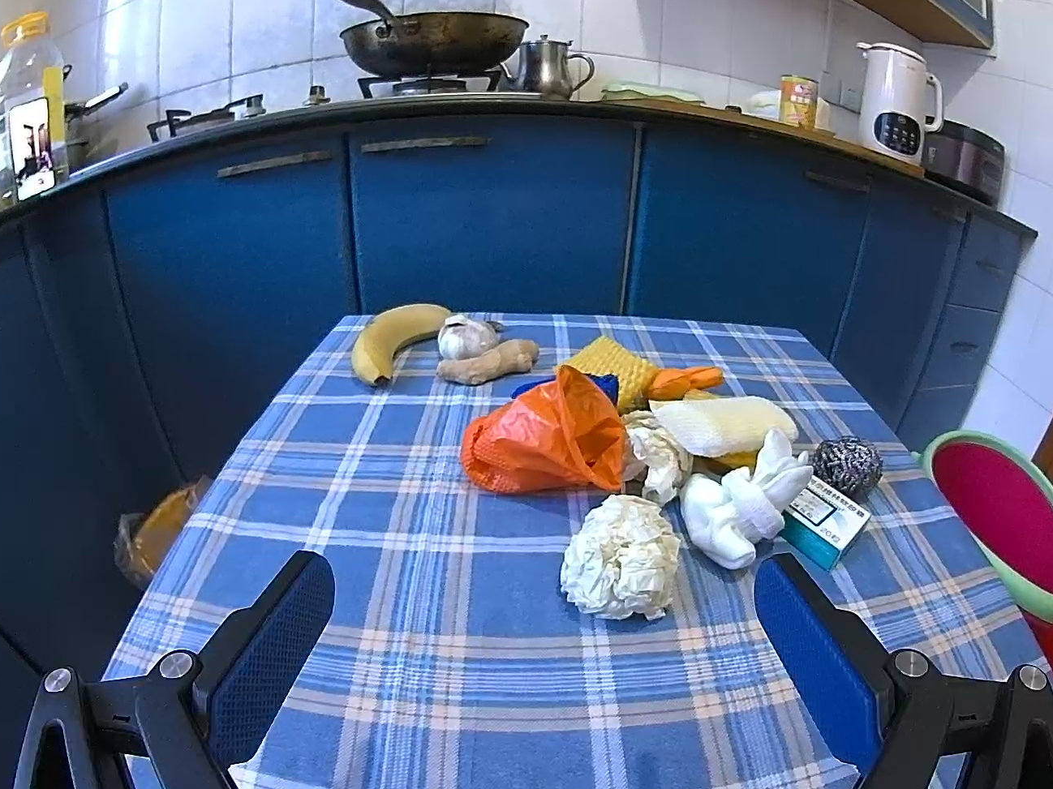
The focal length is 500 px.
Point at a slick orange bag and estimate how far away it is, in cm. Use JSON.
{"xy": [561, 432], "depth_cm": 27.4}
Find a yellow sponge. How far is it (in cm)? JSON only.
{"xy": [602, 356], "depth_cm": 40.0}
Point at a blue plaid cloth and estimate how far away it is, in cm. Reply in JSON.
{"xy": [476, 743], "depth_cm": 17.2}
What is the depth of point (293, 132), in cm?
48.9
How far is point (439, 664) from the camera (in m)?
0.205
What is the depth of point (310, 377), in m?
0.424
